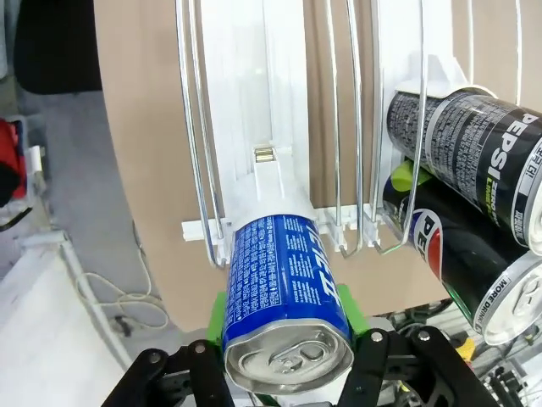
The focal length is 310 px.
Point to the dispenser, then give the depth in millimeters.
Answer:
[254,126], 204 millimeters

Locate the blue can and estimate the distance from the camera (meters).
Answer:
(283, 270), 0.119 meters

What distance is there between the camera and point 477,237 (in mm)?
128

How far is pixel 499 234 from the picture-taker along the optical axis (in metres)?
0.119

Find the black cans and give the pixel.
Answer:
[471, 170]

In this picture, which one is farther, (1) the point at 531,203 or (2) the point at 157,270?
(2) the point at 157,270

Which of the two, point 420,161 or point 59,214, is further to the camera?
point 59,214

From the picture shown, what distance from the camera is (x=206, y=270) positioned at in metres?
0.266

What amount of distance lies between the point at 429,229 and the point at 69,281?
5.126 ft

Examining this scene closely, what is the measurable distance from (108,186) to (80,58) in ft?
2.154

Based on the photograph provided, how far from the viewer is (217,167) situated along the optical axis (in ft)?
0.722

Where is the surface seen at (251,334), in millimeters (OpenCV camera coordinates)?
(-7, 43, 99)

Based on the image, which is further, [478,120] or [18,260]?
[18,260]

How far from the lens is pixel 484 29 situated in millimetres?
179

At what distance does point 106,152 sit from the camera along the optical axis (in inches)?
42.56

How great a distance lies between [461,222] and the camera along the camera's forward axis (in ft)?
0.462

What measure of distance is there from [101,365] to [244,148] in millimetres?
1696

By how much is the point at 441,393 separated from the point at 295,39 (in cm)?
20.2

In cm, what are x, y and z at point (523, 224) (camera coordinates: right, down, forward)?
(9.5, 0.6, 8.8)

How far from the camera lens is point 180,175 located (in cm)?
22.3
